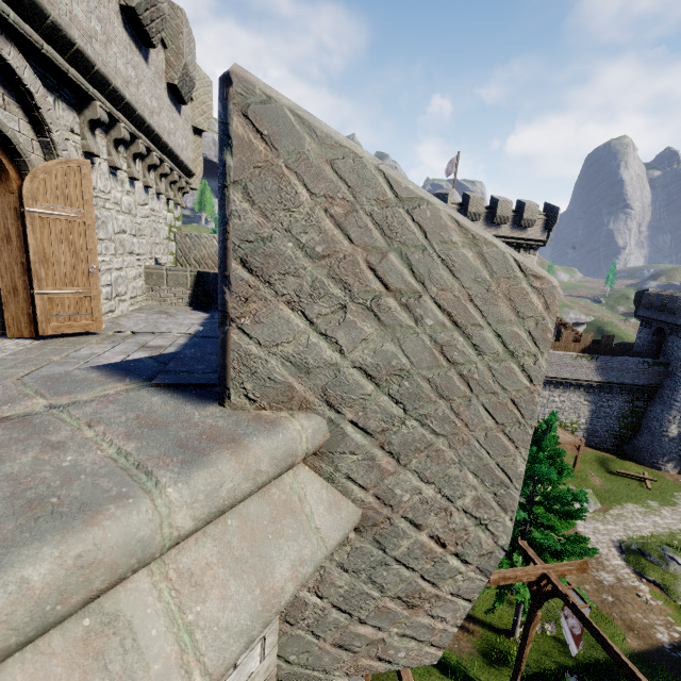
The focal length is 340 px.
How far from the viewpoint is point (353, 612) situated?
1.41 meters

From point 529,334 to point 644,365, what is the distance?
4435 cm

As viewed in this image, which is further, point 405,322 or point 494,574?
point 494,574

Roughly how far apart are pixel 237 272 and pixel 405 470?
0.94m

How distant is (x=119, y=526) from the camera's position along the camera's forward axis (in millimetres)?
654

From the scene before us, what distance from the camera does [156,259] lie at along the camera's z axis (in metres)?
10.1

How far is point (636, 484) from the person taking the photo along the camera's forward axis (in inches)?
1225

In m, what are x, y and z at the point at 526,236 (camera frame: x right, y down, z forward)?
(15.90, -8.88, 29.16)

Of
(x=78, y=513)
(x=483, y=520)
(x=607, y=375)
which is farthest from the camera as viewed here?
(x=607, y=375)

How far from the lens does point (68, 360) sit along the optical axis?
4.55 meters

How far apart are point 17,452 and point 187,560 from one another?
0.48m

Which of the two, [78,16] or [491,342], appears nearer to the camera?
[491,342]

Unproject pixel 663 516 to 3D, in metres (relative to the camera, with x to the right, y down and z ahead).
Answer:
(25.61, 13.96, 27.00)

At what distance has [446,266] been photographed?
1.14 metres

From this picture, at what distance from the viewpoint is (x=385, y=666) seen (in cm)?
152

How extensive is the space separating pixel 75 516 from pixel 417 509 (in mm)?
1128

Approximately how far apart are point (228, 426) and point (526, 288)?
3.65 feet

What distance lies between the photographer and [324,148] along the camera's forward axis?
3.24 ft

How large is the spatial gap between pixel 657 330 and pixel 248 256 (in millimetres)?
50192

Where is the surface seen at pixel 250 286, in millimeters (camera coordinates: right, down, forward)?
(-273, -163, 1035)

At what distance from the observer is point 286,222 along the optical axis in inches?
39.9

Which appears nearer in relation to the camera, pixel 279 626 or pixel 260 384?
pixel 260 384

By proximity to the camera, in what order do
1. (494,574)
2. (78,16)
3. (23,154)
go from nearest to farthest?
1. (23,154)
2. (78,16)
3. (494,574)
